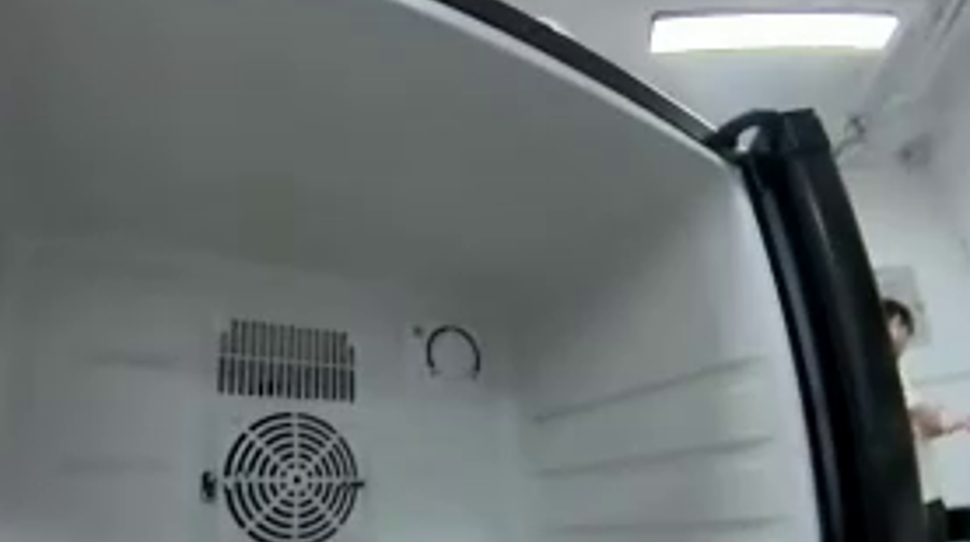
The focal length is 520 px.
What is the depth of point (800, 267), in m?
0.244
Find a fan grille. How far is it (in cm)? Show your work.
Position in the image: (292, 484)
Opposite edges: (242, 432), (339, 529)
Apparent size = √((339 - 242)² + (529 - 432)²) = 137 px
True size ≈ 8.3 cm
Distance from the camera = focal length · true size / apparent size = 520 · 8.3 / 137 = 31.5 cm
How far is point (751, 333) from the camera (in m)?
0.248
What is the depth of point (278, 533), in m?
0.294
